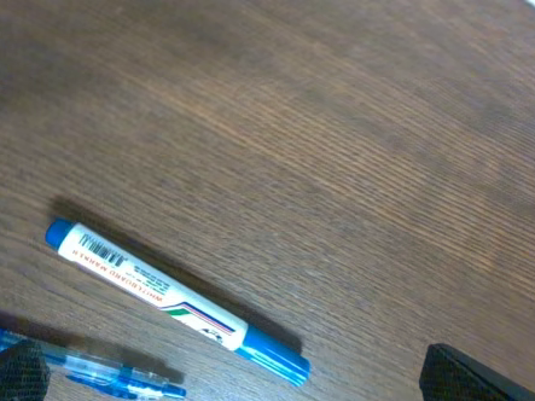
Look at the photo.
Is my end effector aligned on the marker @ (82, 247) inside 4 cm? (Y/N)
N
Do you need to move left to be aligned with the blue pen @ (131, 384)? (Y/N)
Y
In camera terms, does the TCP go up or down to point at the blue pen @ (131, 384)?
down
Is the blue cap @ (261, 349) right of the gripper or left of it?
right
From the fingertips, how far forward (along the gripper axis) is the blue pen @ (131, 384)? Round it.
6 cm
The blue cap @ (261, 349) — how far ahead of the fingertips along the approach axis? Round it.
7 cm
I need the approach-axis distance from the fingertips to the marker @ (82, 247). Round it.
8 cm
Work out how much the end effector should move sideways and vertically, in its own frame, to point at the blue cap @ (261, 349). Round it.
right by 1 cm, then down by 7 cm
